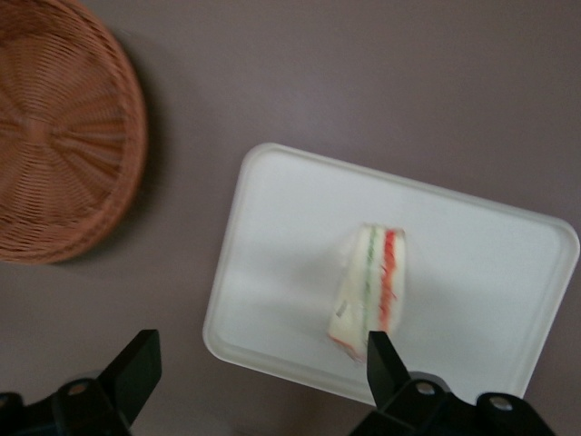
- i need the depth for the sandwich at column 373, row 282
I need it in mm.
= 406
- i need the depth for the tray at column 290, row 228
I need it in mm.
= 408
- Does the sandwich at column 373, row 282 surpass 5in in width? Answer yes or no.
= No.
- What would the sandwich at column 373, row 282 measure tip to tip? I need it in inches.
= 6.3
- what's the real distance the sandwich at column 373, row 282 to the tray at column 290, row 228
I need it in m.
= 0.114
